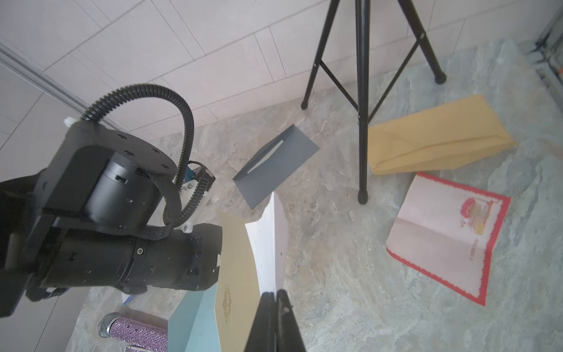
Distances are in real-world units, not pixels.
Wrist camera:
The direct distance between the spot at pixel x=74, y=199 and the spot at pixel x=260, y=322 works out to 6.6 inches.
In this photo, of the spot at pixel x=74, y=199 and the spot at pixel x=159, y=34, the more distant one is the spot at pixel x=159, y=34.
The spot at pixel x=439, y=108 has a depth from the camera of 16.1 inches.
